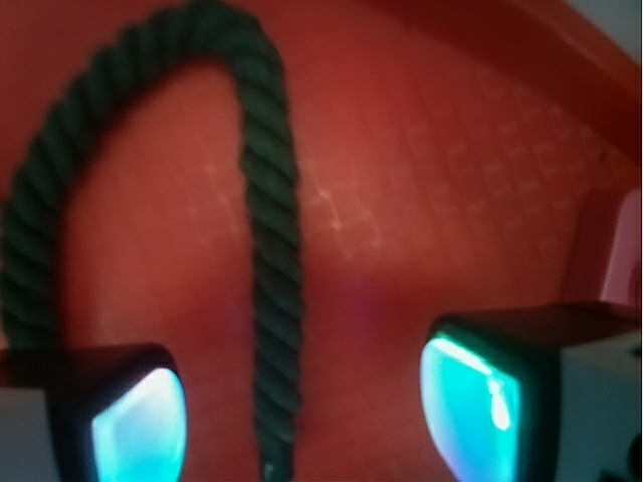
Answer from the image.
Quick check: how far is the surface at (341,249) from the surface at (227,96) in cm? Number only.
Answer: 4.8
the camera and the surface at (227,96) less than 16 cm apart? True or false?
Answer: True.
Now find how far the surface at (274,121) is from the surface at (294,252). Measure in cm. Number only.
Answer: 3.0
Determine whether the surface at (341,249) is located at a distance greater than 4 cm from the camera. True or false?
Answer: True.
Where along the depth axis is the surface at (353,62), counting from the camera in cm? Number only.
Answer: 8.3
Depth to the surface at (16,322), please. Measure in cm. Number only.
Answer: 7.3
